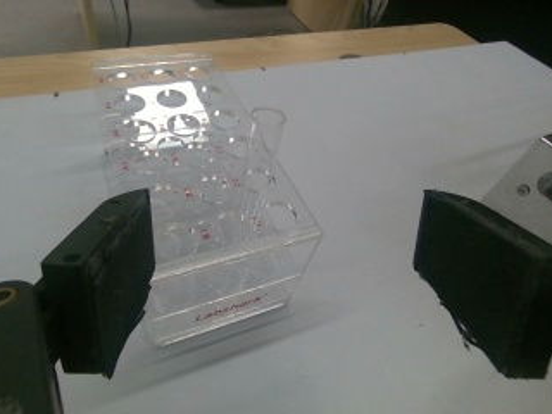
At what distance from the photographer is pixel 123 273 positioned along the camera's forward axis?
0.244 ft

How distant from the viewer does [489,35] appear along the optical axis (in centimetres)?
112.0

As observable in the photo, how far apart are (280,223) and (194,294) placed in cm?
5.0

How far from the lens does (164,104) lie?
0.688 ft

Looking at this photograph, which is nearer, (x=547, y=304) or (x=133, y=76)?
(x=547, y=304)

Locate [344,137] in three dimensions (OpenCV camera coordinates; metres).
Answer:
(0.060, -0.063, 0.341)

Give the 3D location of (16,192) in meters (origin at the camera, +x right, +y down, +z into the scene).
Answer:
(-0.171, -0.010, 0.233)

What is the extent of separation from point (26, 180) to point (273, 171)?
0.174 m

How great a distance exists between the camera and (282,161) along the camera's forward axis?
11.94 inches

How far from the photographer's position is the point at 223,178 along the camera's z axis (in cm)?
18.2

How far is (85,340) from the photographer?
6.4cm

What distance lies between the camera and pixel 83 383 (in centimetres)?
17.2

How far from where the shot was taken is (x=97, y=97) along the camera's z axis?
0.202 meters

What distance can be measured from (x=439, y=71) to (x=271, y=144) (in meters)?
0.378

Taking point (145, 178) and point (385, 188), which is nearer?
point (145, 178)

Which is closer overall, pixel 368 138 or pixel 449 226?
pixel 449 226

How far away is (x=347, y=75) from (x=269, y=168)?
0.266m
